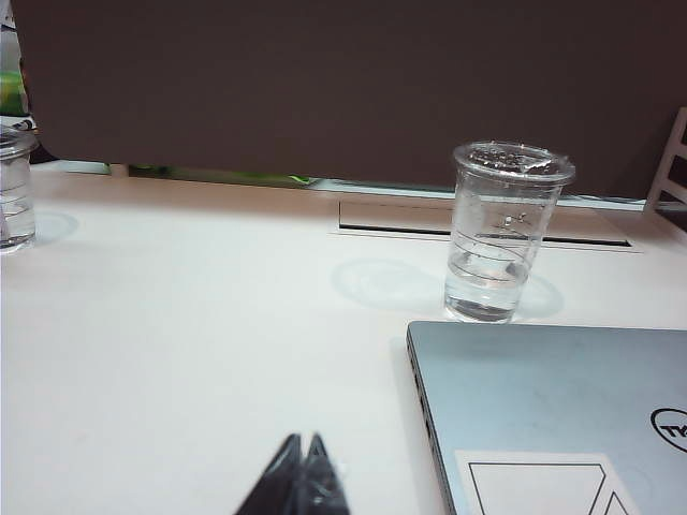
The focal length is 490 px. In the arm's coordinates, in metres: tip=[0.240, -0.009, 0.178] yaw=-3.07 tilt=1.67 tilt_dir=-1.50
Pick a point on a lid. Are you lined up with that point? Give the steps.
Lid: at (507, 161)
Spot straight below the gripper: below the image
Offset right in the image ≈ 0.128 m
Offset up in the image ≈ 0.307 m
Image right, in the arm's axes = (cos(yaw), sin(yaw)) = (cos(-3.07), sin(-3.07)) = (-0.997, -0.072)
Image up, in the arm's axes = (-sin(yaw), cos(yaw)) = (0.072, -0.997)
Move = offset right × image right + offset up × image up = 0.128 × (-0.997, -0.072) + 0.307 × (0.072, -0.997) = (-0.106, -0.315) m
New position = tip + move = (0.240, -0.009) + (-0.106, -0.315) = (0.134, -0.324) m
Length of the move = √((-0.106)² + (-0.315)²) = 0.332 m
Lined up (within 0.02 m)? 0.332 ≥ 0.02, so no
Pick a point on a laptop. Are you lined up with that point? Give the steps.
Laptop: at (561, 421)
Spot straight below the gripper: below the image
Offset right in the image ≈ 0.148 m
Offset up in the image ≈ 0.170 m
Image right, in the arm's axes = (cos(yaw), sin(yaw)) = (cos(-3.07), sin(-3.07)) = (-0.997, -0.072)
Image up, in the arm's axes = (-sin(yaw), cos(yaw)) = (0.072, -0.997)
Move = offset right × image right + offset up × image up = 0.148 × (-0.997, -0.072) + 0.170 × (0.072, -0.997) = (-0.135, -0.180) m
New position = tip + move = (0.240, -0.009) + (-0.135, -0.180) = (0.105, -0.189) m
Length of the move = √((-0.135)² + (-0.180)²) = 0.225 m
Lined up (within 0.02 m)? 0.225 ≥ 0.02, so no
